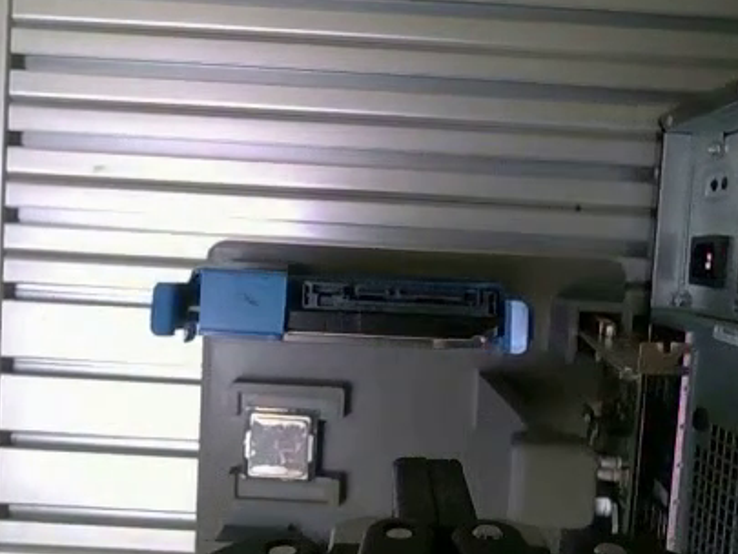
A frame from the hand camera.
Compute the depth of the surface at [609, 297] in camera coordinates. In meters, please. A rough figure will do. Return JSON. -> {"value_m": 0.37}
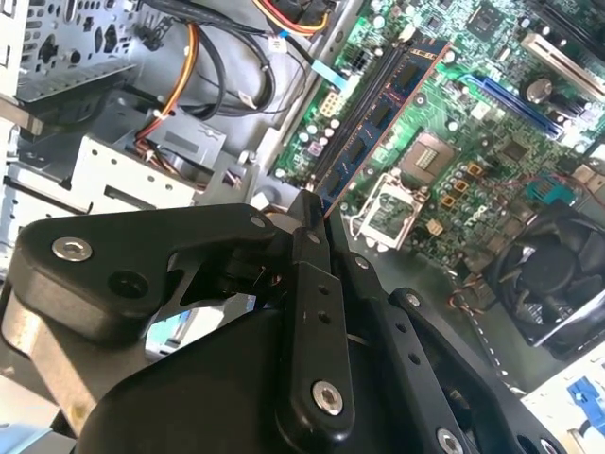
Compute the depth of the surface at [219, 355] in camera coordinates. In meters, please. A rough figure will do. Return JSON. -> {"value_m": 0.07}
